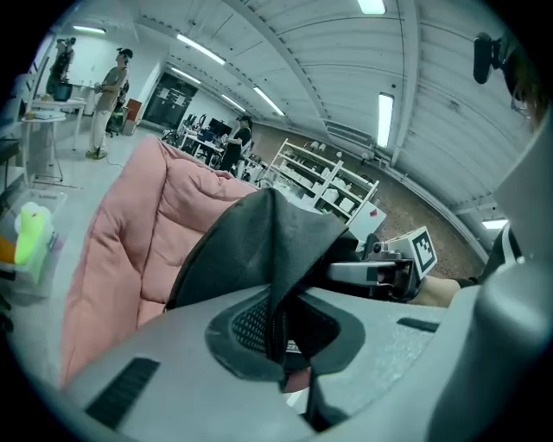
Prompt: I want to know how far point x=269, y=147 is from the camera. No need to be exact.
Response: Approximately 4.4 m

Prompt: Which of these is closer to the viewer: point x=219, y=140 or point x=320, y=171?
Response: Point x=219, y=140

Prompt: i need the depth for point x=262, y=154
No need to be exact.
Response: Approximately 4.5 m

